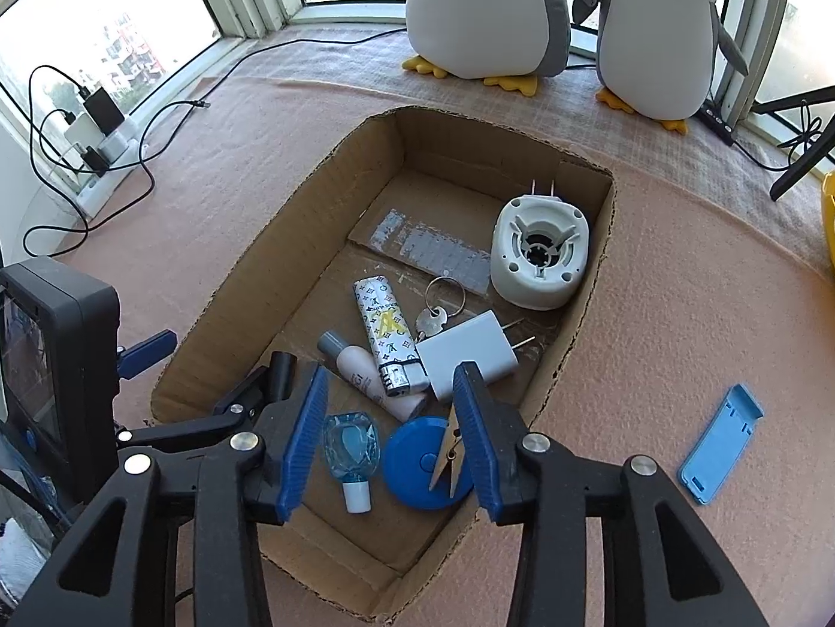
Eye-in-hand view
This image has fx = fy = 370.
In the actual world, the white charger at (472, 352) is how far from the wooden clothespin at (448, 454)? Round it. approximately 2 inches
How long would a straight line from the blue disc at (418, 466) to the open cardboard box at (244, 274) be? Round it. approximately 6 inches
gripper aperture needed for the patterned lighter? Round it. approximately 1 inch
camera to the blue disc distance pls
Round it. approximately 7 inches
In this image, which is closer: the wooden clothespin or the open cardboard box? the wooden clothespin
